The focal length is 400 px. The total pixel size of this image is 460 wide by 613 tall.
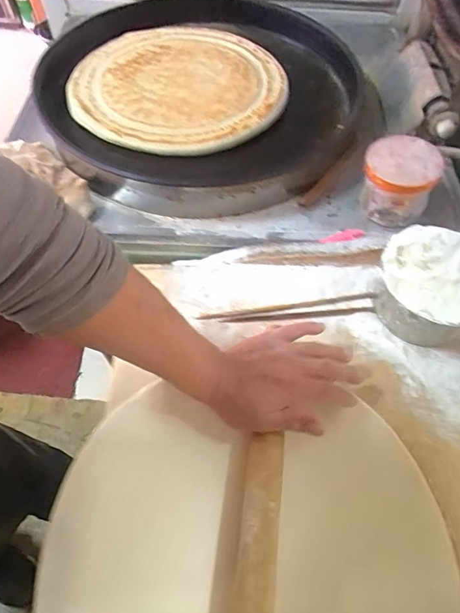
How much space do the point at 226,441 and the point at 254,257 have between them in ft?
0.798

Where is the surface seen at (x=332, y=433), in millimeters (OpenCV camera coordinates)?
(106, 131, 415)

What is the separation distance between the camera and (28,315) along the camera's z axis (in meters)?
0.308

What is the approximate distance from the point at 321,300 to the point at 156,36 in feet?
2.071

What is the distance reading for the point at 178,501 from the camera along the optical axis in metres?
0.407

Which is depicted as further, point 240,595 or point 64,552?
point 64,552

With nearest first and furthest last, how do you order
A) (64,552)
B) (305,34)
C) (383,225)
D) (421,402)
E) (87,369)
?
(64,552)
(421,402)
(383,225)
(305,34)
(87,369)

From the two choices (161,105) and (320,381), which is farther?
(161,105)

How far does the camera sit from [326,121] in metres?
0.631

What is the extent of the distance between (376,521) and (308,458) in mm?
88

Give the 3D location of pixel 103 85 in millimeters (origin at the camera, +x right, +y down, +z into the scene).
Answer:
(-223, -390, 710)

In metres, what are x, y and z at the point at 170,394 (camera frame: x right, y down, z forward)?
(-0.066, 0.097, 0.447)

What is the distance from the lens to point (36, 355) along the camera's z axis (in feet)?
4.321

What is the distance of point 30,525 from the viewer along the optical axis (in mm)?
1098

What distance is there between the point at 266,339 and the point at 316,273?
16.0 centimetres

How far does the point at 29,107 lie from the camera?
2.107 ft

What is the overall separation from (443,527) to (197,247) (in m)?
0.442

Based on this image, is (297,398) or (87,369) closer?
(297,398)

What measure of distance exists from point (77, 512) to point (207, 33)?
32.92 inches

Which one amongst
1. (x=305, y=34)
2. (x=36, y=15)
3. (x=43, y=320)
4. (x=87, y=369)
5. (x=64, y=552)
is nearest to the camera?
(x=43, y=320)

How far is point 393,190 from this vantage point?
1.714 ft

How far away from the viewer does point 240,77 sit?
0.728m

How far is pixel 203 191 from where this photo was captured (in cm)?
55.7
